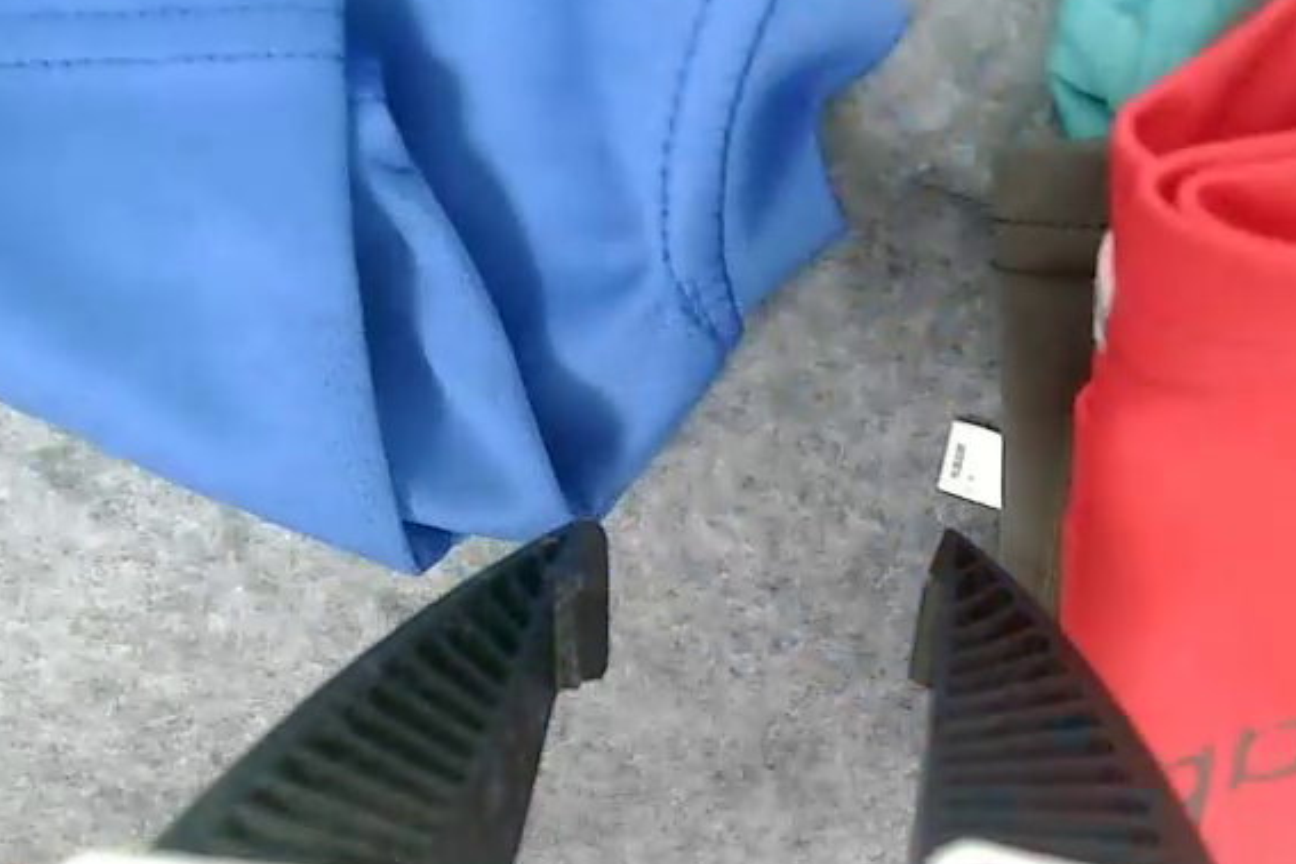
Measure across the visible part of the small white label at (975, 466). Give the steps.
Actual span ≈ 1.4 cm
Edge pixels: (968, 498), (985, 425)
Span in pixels = √((985 - 968)² + (498 - 425)²) = 75 px
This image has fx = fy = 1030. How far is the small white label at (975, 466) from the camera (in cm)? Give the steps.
Distance from the camera = focal length × actual span / span in pixels = 1030 × 1.4 / 75 = 19.2 cm
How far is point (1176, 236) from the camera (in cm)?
9.1
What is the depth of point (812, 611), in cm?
20.0
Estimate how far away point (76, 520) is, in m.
0.190
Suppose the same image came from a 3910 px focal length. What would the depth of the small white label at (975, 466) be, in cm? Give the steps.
Distance from the camera = focal length × actual span / span in pixels = 3910 × 1.4 / 75 = 73.0 cm
